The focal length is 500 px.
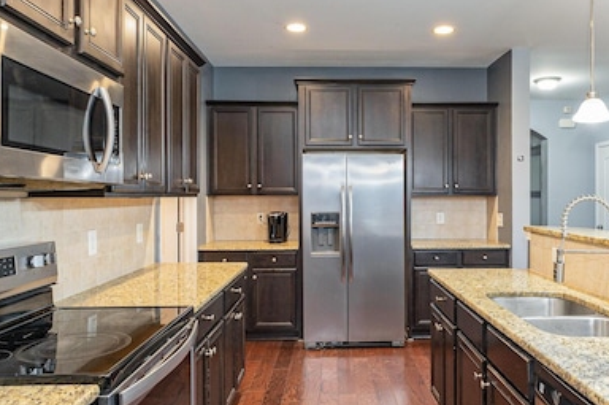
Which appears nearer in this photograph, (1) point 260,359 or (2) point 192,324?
(2) point 192,324

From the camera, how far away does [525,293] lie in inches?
90.4

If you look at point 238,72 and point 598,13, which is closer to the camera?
point 598,13

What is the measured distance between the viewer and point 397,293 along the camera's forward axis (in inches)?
171

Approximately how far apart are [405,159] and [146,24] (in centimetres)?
245

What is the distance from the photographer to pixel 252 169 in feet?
15.9

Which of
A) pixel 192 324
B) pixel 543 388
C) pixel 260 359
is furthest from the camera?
pixel 260 359

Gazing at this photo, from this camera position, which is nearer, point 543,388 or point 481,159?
point 543,388

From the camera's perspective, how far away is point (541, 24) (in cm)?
364

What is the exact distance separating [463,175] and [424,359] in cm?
181

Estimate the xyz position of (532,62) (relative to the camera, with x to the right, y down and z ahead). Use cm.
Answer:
(226, -139, 473)

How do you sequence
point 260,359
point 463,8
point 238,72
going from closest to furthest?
point 463,8 → point 260,359 → point 238,72

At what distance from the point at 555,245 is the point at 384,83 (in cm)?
226

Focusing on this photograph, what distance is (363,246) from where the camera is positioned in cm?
432

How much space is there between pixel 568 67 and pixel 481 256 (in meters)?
2.23

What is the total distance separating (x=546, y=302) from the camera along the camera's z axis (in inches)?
89.5

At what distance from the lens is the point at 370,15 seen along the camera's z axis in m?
3.55

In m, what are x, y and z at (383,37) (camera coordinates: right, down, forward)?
(0.66, -1.36, 4.03)

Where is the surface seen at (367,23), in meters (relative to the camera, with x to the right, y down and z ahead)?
(0.48, -1.36, 3.71)

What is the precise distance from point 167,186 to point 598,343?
2252 mm

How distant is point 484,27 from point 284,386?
10.0ft

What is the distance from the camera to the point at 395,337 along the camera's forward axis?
433 cm

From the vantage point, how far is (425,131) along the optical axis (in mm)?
4762
